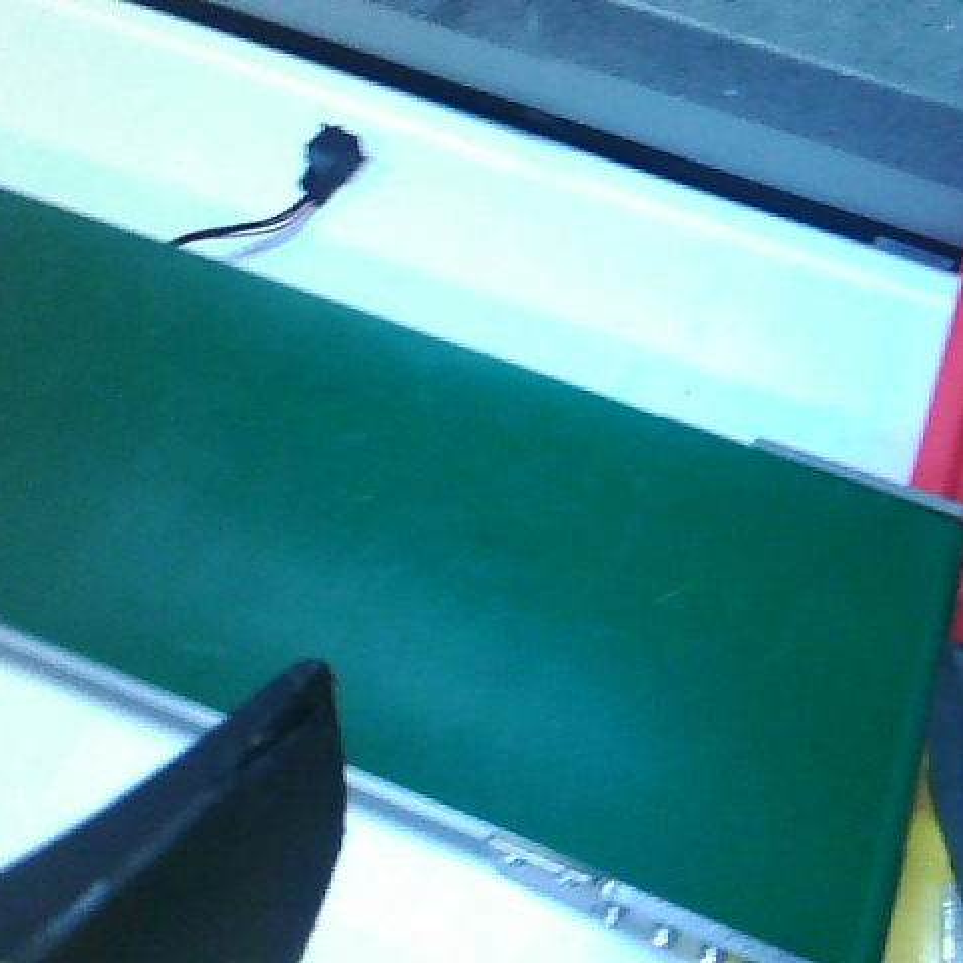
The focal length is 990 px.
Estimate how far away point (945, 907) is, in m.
0.334
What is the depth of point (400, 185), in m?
0.476
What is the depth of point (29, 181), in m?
0.460
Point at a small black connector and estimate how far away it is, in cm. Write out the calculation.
Position in the image: (336, 159)
Edge pixels: (303, 191), (352, 135)
Size in pixels = √((352 - 303)² + (191 - 135)²) = 74 px
Physical size ≈ 3.6 cm
Distance = focal length · physical size / size in pixels = 990 · 3.6 / 74 = 48.2 cm
